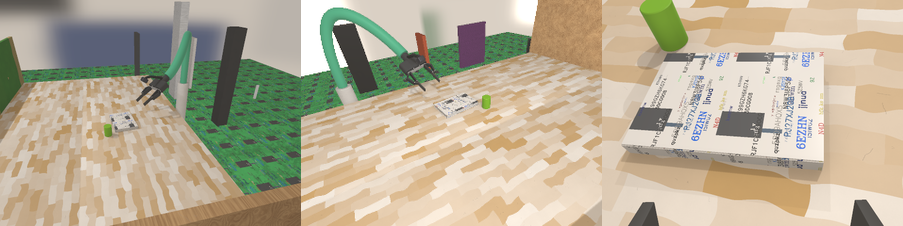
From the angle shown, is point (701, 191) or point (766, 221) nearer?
point (766, 221)

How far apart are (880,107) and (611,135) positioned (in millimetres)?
263

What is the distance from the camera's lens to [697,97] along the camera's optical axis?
0.245 meters

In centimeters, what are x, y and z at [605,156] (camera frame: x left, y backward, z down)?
(14.2, -24.0, 4.2)

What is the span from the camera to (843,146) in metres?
0.209

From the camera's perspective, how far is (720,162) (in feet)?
0.714

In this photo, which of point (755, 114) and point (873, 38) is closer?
point (755, 114)

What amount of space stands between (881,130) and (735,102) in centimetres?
13.1

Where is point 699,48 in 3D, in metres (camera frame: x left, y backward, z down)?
(0.067, -0.314, -0.081)

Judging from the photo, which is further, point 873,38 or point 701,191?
point 873,38

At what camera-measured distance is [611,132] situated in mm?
257

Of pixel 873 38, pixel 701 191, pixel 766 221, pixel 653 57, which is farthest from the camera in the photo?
pixel 653 57

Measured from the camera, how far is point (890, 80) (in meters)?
0.241

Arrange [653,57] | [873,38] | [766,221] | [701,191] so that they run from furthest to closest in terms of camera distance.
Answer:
[653,57] > [873,38] > [701,191] > [766,221]

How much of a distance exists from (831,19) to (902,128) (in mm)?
163

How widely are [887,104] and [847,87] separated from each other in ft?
0.125

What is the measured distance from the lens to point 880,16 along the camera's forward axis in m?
0.297

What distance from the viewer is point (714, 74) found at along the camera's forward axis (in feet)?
0.854

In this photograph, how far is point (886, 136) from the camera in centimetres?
20.9

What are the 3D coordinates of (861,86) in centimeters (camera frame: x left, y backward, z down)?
(-10.6, -24.3, -2.6)

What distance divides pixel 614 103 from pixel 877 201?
0.904 ft

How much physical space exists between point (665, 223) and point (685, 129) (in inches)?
3.07

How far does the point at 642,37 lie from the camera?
0.348 metres
